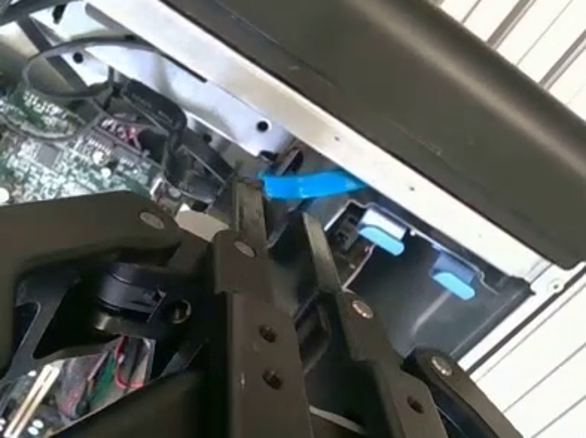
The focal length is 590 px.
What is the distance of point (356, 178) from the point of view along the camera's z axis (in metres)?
0.19

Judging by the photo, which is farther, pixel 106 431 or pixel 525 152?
pixel 525 152

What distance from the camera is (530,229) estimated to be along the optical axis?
0.607 ft

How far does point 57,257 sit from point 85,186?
0.27 m

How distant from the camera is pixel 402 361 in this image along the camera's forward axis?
11.9 centimetres

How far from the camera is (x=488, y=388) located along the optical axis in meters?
0.44

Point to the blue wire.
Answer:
(310, 181)

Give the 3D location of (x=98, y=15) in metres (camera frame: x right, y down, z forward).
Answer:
(-0.073, -0.077, 0.219)

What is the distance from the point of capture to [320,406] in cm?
11.1

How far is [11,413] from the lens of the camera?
0.41 m

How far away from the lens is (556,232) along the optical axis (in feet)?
0.61

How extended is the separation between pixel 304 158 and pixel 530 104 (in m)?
0.09

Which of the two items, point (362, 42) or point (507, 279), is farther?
point (507, 279)

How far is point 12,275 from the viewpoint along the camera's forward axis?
0.255ft

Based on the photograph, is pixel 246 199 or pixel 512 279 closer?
pixel 246 199

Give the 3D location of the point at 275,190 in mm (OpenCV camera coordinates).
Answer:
(-6, -9, 193)

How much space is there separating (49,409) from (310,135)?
0.34 metres

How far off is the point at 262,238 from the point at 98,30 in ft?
0.45
